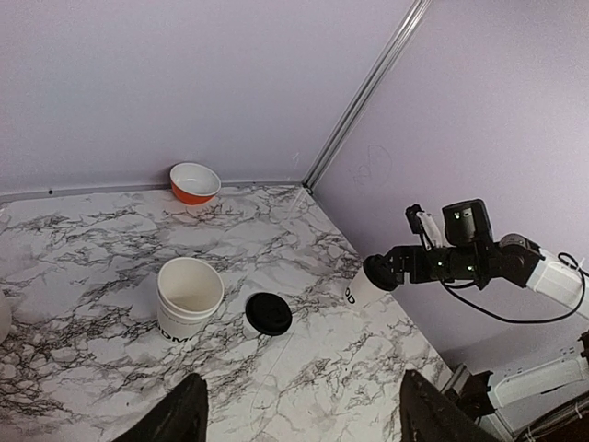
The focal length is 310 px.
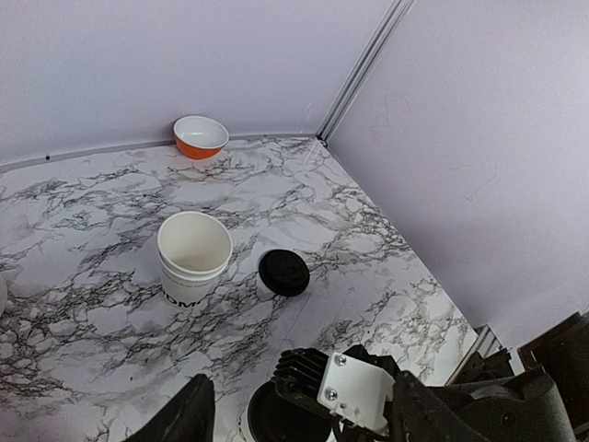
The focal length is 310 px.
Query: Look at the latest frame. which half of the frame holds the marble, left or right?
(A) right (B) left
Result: (B) left
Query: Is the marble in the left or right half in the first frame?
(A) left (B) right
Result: (A) left
